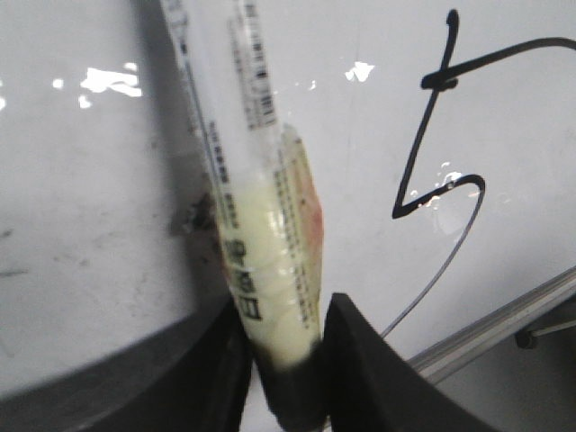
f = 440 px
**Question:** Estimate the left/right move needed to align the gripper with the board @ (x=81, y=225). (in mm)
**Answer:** 41 millimeters left

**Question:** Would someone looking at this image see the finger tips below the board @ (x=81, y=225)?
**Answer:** Yes

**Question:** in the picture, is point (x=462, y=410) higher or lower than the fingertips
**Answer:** Lower

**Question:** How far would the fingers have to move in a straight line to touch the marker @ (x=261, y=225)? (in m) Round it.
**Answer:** Approx. 0.04 meters

